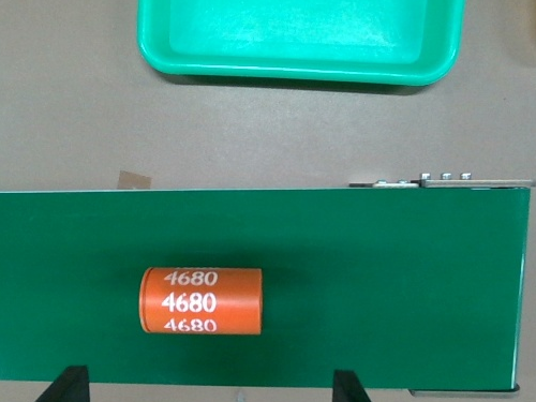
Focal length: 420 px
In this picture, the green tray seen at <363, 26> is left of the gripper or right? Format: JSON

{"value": "right"}

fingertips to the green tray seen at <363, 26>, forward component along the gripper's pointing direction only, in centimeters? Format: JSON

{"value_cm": 20.0}

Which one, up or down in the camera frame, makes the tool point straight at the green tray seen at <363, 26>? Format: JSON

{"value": "up"}

